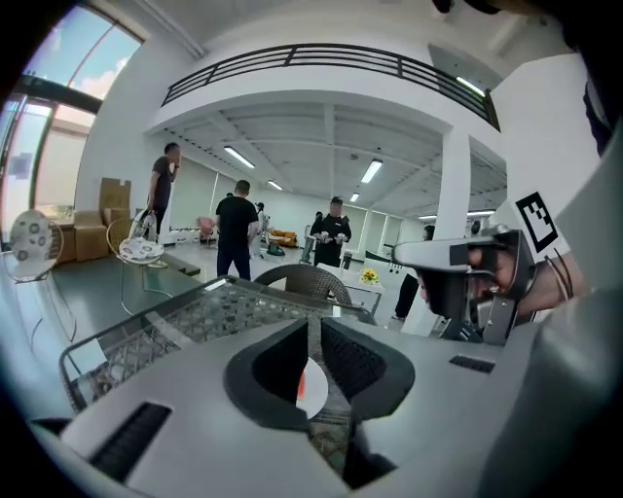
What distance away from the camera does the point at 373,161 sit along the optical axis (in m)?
2.172

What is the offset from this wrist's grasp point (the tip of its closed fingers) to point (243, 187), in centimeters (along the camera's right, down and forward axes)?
(-80.8, -76.7, 144.1)

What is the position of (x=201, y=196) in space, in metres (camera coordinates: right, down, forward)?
(-3.256, -1.503, 3.565)

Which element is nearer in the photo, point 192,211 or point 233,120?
point 233,120

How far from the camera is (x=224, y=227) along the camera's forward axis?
152.2cm

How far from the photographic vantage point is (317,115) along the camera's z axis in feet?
5.401

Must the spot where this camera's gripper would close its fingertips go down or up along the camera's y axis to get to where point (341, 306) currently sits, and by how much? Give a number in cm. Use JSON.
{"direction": "down", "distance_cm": 16.1}

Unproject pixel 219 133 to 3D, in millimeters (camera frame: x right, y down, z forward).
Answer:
(-1922, -2378, 2276)

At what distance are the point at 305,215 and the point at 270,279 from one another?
4498 mm

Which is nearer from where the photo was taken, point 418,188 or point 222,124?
point 222,124

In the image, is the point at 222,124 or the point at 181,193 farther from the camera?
the point at 181,193

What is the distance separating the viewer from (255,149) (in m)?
2.858

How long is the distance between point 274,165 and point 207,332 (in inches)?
180.33

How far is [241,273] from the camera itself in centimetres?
167.5

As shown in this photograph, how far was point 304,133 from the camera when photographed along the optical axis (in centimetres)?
218.4

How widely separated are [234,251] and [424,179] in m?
3.845

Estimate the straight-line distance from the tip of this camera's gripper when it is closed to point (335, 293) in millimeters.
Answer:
681

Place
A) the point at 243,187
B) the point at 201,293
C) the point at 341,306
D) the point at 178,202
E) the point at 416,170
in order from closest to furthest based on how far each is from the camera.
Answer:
the point at 201,293, the point at 341,306, the point at 243,187, the point at 416,170, the point at 178,202

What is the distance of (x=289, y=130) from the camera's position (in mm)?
2146

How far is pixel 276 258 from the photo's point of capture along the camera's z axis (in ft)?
13.122

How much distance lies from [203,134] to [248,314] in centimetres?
391.8

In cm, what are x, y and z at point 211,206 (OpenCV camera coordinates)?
(-321.1, -132.9, 406.1)

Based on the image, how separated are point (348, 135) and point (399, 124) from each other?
853mm

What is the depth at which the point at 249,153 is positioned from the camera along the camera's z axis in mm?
3062

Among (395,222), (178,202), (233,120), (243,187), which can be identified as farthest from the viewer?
(395,222)

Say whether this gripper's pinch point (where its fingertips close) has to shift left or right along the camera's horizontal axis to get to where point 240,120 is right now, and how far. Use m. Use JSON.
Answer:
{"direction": "left", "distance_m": 1.216}

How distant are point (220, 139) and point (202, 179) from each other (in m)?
1.499
